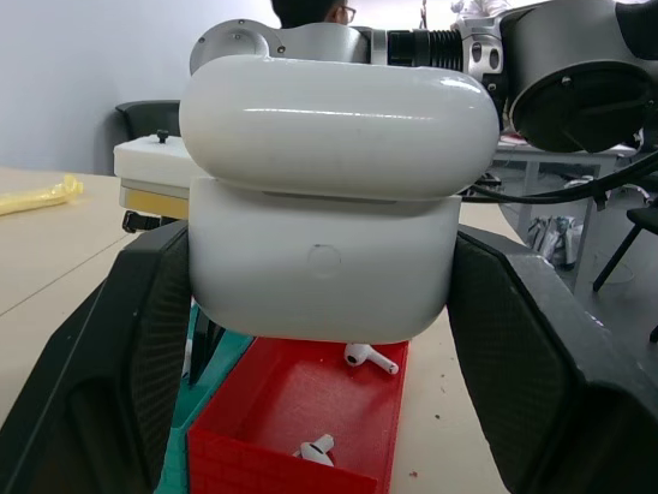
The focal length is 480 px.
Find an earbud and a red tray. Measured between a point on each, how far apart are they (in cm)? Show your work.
Earbud: pixel (356, 352), depth ~ 32.7 cm
Red tray: pixel (292, 392), depth ~ 30.4 cm
Offset across the image ~ 4.8 cm
Depth offset = 32.7 - 30.4 = 2.3 cm
Distance = sqrt(offset across the image**2 + depth offset**2) = sqrt(4.8**2 + 2.3**2) = 5.3 cm
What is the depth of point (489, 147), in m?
0.077
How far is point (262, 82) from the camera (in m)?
0.077
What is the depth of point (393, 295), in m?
0.084
